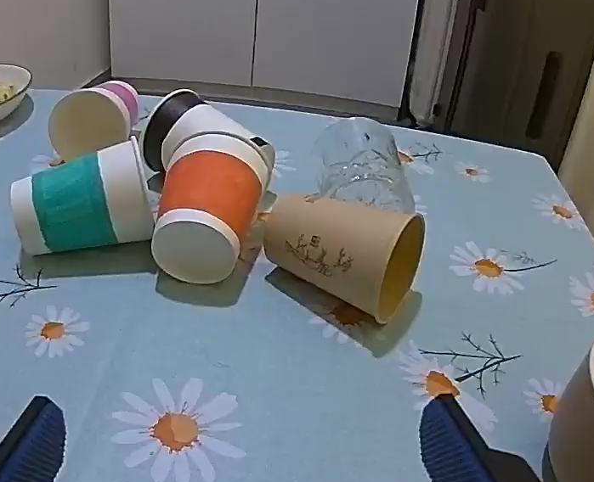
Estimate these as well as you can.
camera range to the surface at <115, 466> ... 221 millimetres
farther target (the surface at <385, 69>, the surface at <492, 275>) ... The surface at <385, 69>
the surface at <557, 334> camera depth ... 335 millimetres
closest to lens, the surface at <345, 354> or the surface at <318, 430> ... The surface at <318, 430>
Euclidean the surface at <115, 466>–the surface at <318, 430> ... 104 millimetres
